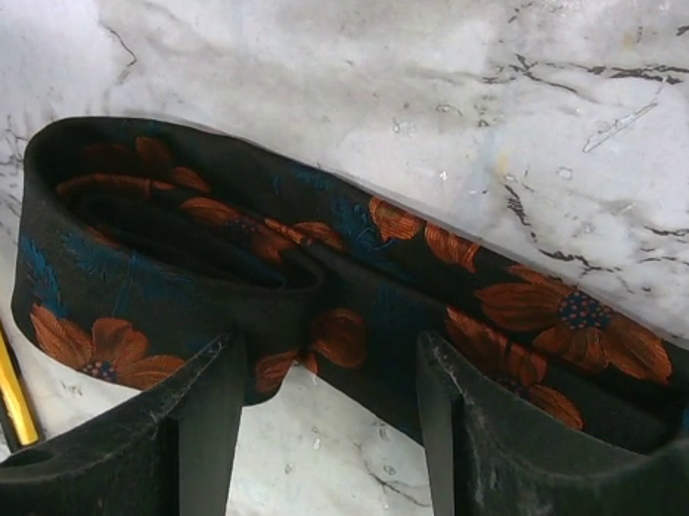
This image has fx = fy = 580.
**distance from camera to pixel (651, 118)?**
115 mm

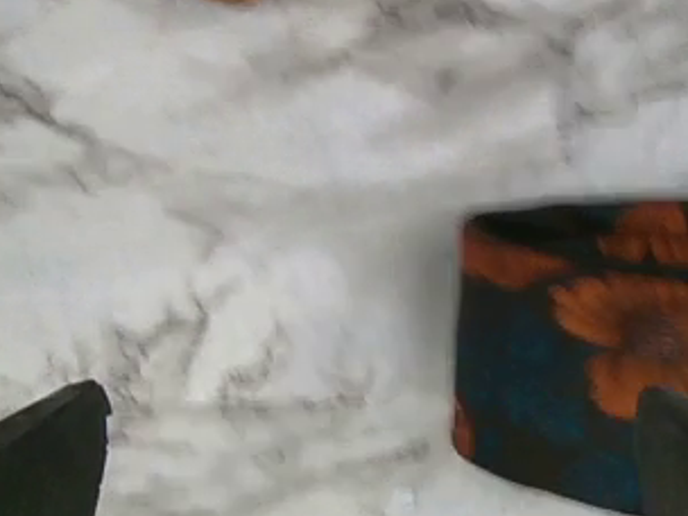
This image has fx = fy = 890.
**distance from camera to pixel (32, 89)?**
273 mm

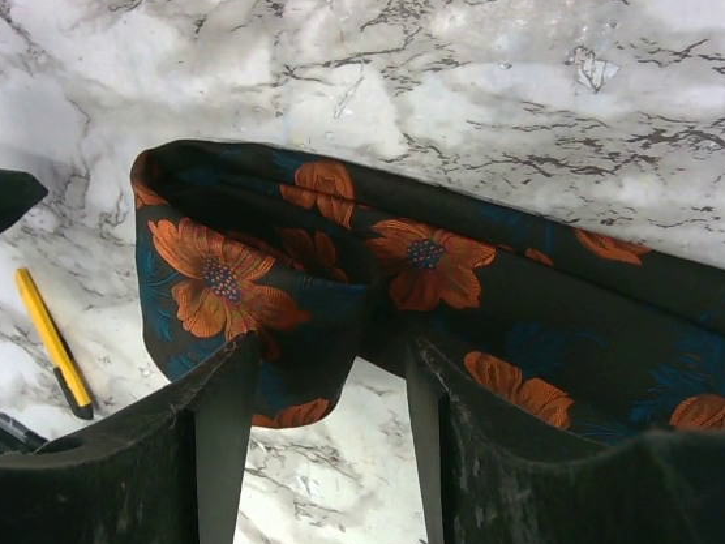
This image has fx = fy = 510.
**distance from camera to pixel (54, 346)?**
308 mm

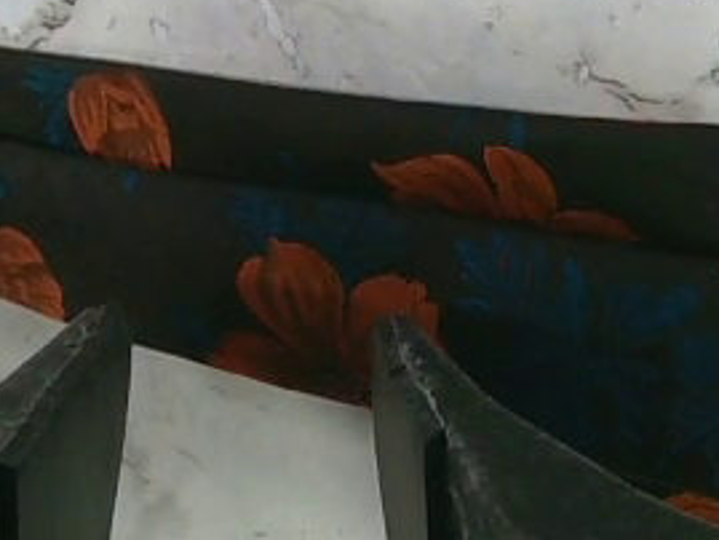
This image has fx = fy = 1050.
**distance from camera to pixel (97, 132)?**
182 mm

